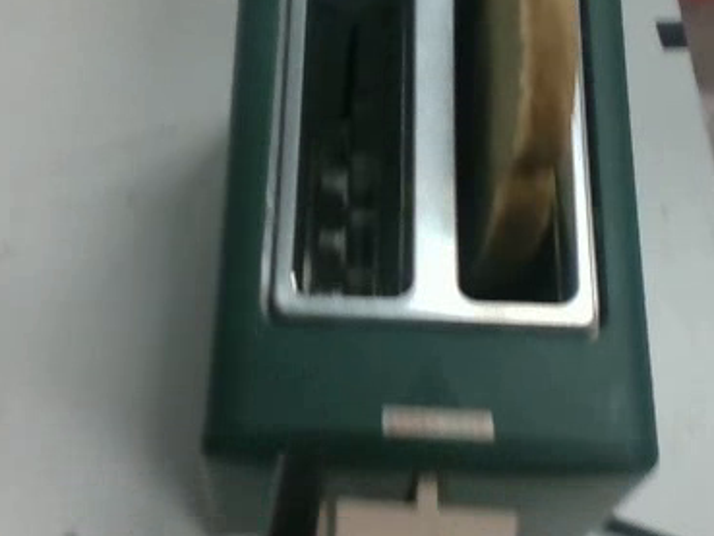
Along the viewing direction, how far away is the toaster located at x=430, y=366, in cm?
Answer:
I'd say 32.4 cm.
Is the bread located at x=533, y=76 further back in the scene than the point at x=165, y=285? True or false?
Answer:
false
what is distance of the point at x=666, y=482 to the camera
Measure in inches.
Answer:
Around 19.0 in.
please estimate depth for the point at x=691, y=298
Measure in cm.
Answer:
About 51.9 cm from the camera.
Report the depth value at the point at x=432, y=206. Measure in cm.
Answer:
Depth: 34.8 cm.
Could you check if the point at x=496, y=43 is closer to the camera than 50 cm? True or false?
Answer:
true
